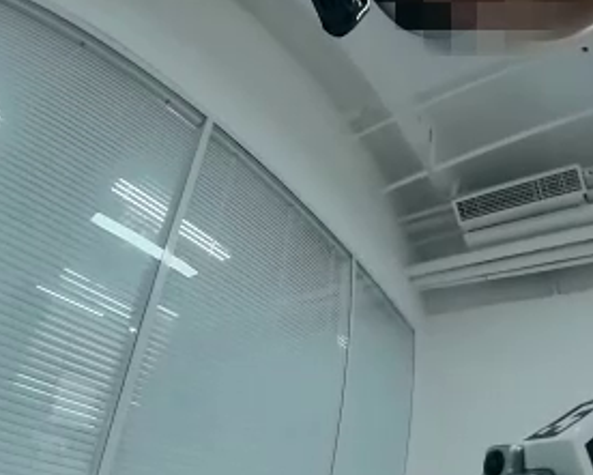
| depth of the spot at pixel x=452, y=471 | 1.91 meters |
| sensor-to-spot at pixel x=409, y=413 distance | 2.13 meters |
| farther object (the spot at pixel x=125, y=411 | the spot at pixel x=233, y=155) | the spot at pixel x=233, y=155 |
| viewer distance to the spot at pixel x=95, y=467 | 0.52 meters |
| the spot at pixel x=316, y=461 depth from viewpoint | 1.18 meters |
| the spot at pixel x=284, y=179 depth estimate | 1.53 meters |
